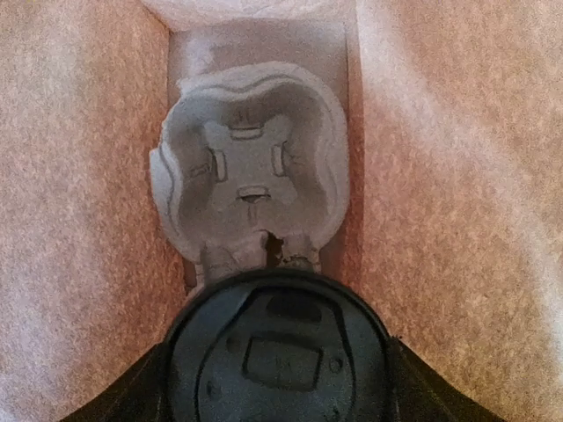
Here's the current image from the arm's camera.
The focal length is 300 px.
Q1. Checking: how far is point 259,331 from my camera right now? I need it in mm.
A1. approx. 83 mm

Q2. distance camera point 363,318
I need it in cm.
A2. approx. 8.4 cm

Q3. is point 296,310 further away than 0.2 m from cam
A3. no

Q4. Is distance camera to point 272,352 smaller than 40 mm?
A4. no

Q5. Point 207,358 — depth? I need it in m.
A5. approx. 0.080 m

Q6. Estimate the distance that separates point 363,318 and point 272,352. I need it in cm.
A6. approx. 2.9 cm

